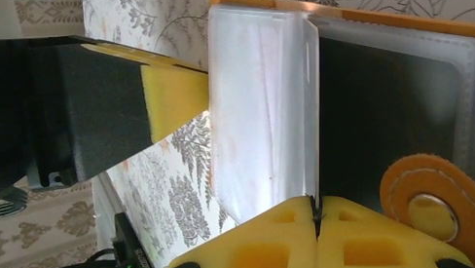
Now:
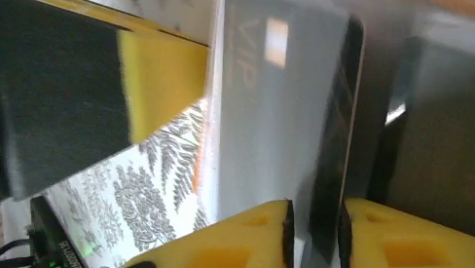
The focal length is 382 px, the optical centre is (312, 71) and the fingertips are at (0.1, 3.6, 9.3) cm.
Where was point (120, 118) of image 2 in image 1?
[144, 124]
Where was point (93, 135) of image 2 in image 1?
[126, 137]
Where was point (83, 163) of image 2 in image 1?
[119, 156]
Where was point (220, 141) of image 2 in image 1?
[220, 141]
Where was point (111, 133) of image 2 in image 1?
[138, 135]
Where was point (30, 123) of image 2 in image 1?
[88, 130]
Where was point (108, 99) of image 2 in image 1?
[135, 112]
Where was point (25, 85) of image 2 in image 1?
[84, 105]
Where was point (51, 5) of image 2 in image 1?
[100, 52]
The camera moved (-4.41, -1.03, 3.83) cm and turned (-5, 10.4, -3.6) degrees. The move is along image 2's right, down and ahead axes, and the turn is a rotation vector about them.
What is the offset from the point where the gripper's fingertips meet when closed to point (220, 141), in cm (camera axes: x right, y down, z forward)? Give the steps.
Match in image 1: (220, 141)
Lens distortion: small
Corrected for the turn = (220, 141) rotated by (5, -10.4, 3.6) degrees = (141, 102)
Parallax in x = 141 - 220 = -79 px
Pixels from centre = 141 - 312 = -171 px
Depth = (focal length * move right - pixels from centre * move ahead) / parallax = (382 * (-4.41) - (-171) * 3.83) / (-79) = (-1684.62 - (-654.93)) / (-79) = -1029.69 / (-79) = 13.0 cm
Right of the camera = (x - centre x) * depth / focal length = (220 - 312) * 13.0 / 382 = -3.1 cm
Down from the camera = (y - centre y) * depth / focal length = (141 - 71) * 13.0 / 382 = 2.4 cm
Offset = (right, down, depth) - fingertips = (-3.1, 2.4, 13.0) - (0.1, 3.6, 9.3) = (-3.2, -1.2, 3.7) cm
Would closing now pinch that exact spot? no
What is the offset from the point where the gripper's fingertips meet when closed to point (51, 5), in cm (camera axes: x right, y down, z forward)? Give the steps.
Match in image 1: (100, 52)
Lens distortion: small
Corrected for the turn = (100, 52) rotated by (5, -10.4, 3.6) degrees = (-2, -4)
Parallax in x = -2 - 51 = -53 px
Pixels from centre = -2 - 312 = -314 px
Depth = (focal length * move right - pixels from centre * move ahead) / parallax = (382 * (-4.41) - (-314) * 3.83) / (-53) = (-1684.62 - (-1202.62)) / (-53) = -482 / (-53) = 9.1 cm
Right of the camera = (x - centre x) * depth / focal length = (51 - 312) * 9.1 / 382 = -6.2 cm
Down from the camera = (y - centre y) * depth / focal length = (5 - 71) * 9.1 / 382 = -1.6 cm
Offset = (right, down, depth) - fingertips = (-6.2, -1.6, 9.1) - (0.1, 3.6, 9.3) = (-6.3, -5.2, -0.2) cm
Would closing now pinch that exact spot? no
